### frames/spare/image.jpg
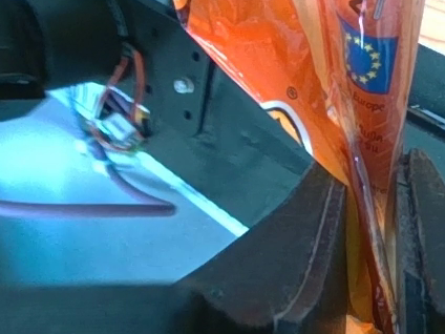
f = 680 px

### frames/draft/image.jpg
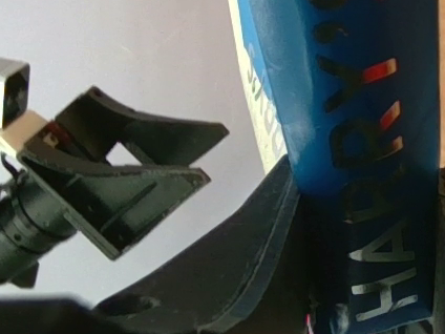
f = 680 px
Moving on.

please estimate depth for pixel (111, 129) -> The camera is 59 centimeters from pixel (111, 129).
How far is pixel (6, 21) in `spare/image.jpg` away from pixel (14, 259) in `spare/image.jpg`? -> Just about 35 centimeters.
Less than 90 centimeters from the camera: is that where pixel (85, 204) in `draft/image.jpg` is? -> Yes
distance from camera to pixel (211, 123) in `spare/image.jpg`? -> The depth is 43 centimeters.
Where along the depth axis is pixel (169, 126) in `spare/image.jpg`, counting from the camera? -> About 46 centimeters from the camera.
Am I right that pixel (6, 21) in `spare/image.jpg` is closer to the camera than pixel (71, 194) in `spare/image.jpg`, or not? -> Yes
